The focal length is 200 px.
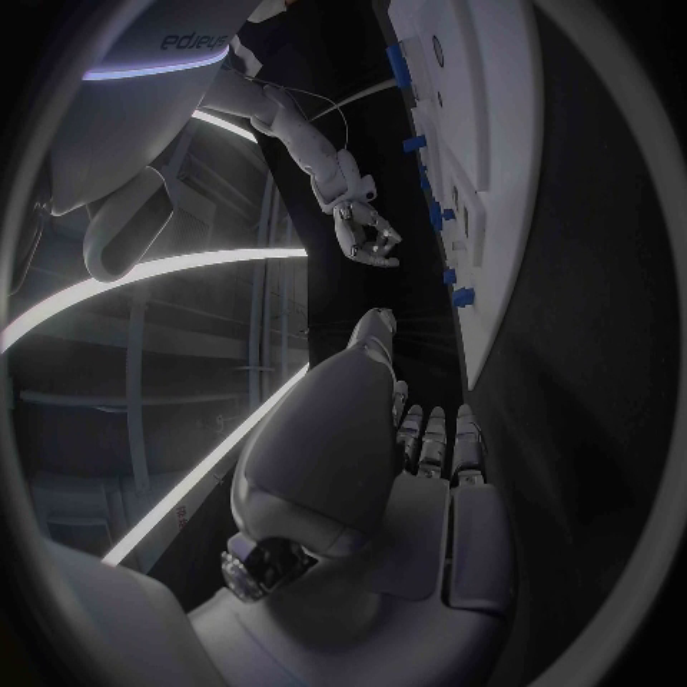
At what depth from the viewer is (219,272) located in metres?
2.046

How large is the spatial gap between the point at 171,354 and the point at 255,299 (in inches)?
46.87

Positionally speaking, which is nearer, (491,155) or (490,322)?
(491,155)

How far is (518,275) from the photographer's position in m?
0.076

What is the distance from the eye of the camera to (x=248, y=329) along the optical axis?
7.745 ft

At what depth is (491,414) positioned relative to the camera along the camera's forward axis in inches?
5.22

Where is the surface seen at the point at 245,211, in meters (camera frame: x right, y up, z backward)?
(-1.587, 1.669, -2.559)

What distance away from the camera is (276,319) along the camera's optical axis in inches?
102.66

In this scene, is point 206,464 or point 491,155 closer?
point 491,155

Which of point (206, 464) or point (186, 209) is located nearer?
point (206, 464)

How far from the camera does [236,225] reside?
242.2 centimetres

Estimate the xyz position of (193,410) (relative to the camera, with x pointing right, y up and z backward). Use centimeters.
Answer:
(-163.9, -56.1, -168.1)

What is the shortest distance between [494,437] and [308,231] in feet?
5.104

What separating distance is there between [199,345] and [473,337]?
2.328 meters

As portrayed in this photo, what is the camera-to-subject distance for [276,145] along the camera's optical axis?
101.2 cm

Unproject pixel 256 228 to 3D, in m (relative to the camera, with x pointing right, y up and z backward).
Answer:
(-1.460, 1.506, -2.774)

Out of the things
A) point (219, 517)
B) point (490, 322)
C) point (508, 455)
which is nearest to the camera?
point (508, 455)

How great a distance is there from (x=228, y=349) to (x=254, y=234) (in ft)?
5.210

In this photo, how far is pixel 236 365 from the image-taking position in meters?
2.169

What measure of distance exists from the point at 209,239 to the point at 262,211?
1.009m

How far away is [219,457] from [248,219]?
2698mm

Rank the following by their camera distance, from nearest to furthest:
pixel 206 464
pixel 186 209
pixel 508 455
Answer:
pixel 508 455, pixel 206 464, pixel 186 209

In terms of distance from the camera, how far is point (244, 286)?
235.1 centimetres
